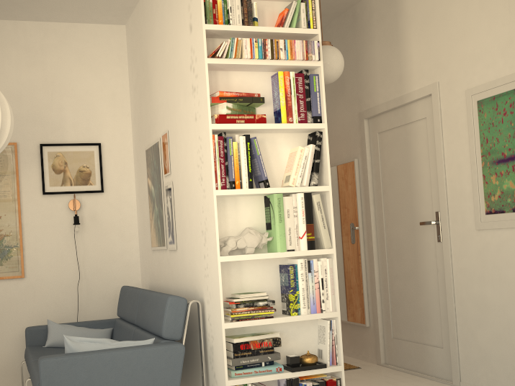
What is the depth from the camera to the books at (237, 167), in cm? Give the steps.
Edges: (236, 141), (238, 189)
Actual span across the line of sight ~ 26.7 cm
Apparent span = sqrt((238 - 236)**2 + (189 - 141)**2) = 48 px
Focal length ~ 640 px
Distance from the camera = focal length * actual span / apparent span = 640 * 26.7 / 48 = 356.0 cm
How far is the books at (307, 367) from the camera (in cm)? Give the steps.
Edges: (283, 369), (326, 365)
Actual span across the line of sight ~ 24.1 cm
Apparent span = sqrt((326 - 283)**2 + (369 - 365)**2) = 43 px
Distance from the camera = focal length * actual span / apparent span = 640 * 24.1 / 43 = 358.7 cm
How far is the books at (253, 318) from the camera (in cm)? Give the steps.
Edges: (224, 319), (272, 318)
Actual span across the line of sight ~ 26.7 cm
Apparent span = sqrt((272 - 224)**2 + (319 - 318)**2) = 48 px
Distance from the camera = focal length * actual span / apparent span = 640 * 26.7 / 48 = 356.0 cm
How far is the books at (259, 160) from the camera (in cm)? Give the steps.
Edges: (250, 137), (264, 187)
Actual span across the line of sight ~ 29.6 cm
Apparent span = sqrt((264 - 250)**2 + (187 - 137)**2) = 52 px
Distance from the camera = focal length * actual span / apparent span = 640 * 29.6 / 52 = 364.3 cm
